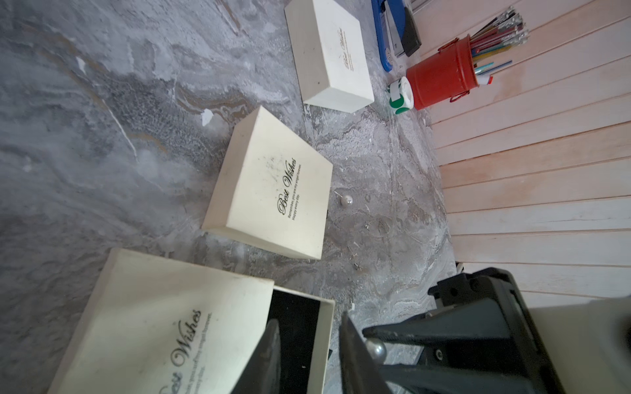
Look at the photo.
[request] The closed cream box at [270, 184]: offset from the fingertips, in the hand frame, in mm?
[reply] 25 mm to the left, 33 mm up, 69 mm forward
